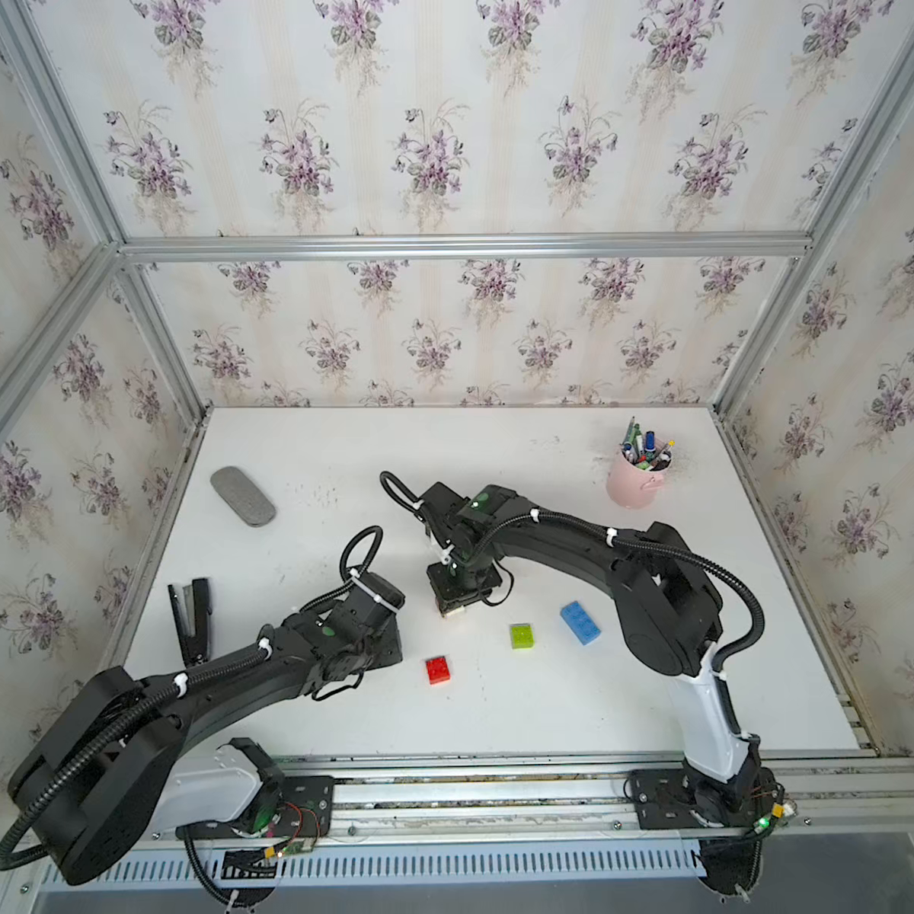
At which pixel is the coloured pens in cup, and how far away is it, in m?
(640, 448), 1.027 m
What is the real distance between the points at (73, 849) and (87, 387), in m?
0.71
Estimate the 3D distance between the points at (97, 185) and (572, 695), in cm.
107.2
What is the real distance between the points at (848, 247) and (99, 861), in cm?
123.8
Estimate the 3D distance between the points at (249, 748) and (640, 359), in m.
1.00
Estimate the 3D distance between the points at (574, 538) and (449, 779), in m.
0.42
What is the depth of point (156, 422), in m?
1.11
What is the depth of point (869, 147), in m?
0.83
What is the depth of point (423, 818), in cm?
73.6
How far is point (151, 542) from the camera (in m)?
1.05
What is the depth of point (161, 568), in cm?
97.4
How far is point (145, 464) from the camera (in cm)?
108.1
